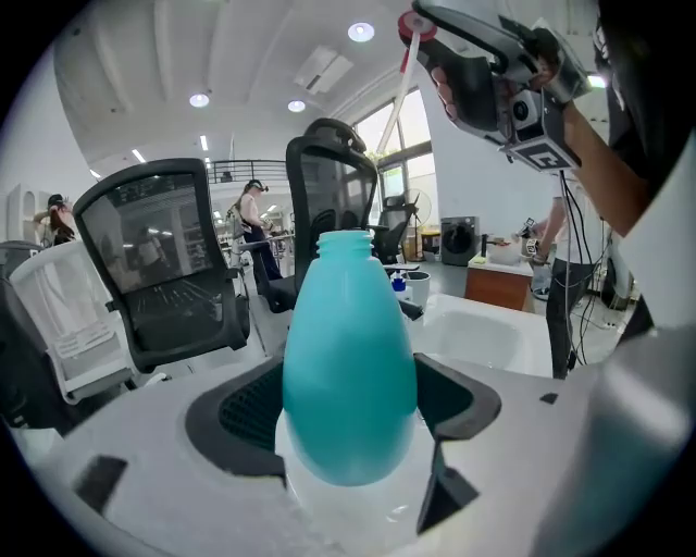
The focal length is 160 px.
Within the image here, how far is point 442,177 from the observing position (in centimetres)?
282.1

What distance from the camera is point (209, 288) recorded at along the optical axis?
17.83 inches

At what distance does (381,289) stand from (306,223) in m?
0.54

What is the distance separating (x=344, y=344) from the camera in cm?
6.1

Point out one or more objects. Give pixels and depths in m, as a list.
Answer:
- bottle (349, 370): 0.058 m

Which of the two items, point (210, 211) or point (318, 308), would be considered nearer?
point (318, 308)

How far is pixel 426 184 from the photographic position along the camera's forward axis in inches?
137.37

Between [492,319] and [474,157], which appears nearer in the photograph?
[492,319]

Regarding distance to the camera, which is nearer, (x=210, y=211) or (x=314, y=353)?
(x=314, y=353)

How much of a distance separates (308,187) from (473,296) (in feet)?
3.86

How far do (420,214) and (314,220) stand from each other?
3.15 m

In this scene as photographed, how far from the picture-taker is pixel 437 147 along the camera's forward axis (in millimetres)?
2646

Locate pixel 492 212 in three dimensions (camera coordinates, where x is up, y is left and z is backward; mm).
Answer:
(1185, -2602, -2285)

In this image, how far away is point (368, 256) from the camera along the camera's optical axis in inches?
3.04

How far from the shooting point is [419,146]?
10.453 ft

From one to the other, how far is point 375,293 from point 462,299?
0.56 meters

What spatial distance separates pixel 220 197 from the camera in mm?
3923

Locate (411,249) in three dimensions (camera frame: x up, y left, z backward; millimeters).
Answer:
(601, -1340, -3311)
